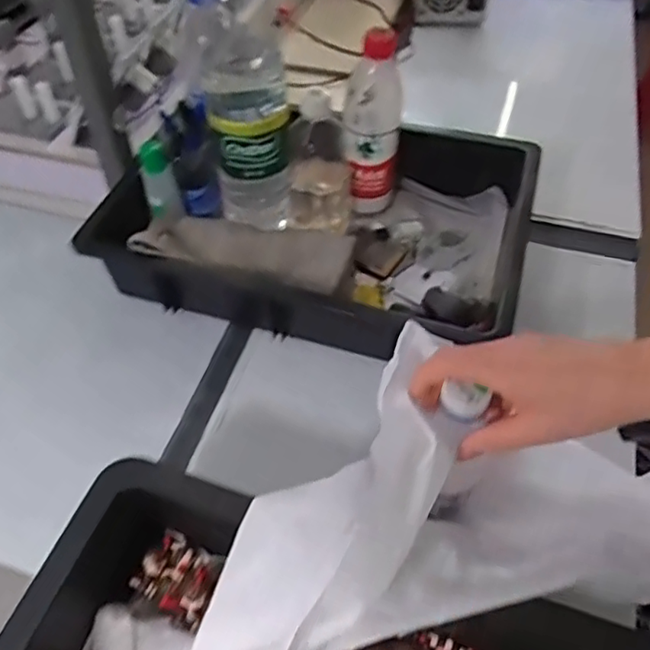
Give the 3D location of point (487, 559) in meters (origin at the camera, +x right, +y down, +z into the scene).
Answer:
(0.103, 0.149, 0.388)

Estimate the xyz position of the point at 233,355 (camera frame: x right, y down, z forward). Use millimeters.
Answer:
(-99, 34, 665)

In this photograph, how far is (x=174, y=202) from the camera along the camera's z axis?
0.70 metres

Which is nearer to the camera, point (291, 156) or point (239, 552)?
point (239, 552)

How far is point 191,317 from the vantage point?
67.7cm

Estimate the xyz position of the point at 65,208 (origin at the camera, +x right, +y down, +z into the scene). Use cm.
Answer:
(-33.2, -14.9, 78.3)

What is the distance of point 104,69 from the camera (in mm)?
633

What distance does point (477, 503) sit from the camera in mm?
500

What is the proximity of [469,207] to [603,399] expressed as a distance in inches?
17.97

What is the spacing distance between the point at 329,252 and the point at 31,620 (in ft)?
1.39

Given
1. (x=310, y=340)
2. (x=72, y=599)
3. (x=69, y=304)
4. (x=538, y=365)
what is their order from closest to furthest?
(x=538, y=365), (x=72, y=599), (x=310, y=340), (x=69, y=304)

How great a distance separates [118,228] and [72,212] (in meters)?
0.15

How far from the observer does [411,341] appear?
18.43 inches

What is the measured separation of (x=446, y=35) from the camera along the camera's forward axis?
1443 millimetres

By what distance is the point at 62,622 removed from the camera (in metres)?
0.43

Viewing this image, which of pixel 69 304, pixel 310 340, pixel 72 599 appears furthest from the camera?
pixel 69 304

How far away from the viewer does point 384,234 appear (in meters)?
0.74

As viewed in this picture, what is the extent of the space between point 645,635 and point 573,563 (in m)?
0.06

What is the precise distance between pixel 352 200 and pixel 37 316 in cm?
40.6

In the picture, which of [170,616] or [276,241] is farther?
[276,241]

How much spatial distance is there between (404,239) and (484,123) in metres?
1.60

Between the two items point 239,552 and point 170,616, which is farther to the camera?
point 170,616

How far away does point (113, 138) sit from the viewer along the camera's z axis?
0.68 m
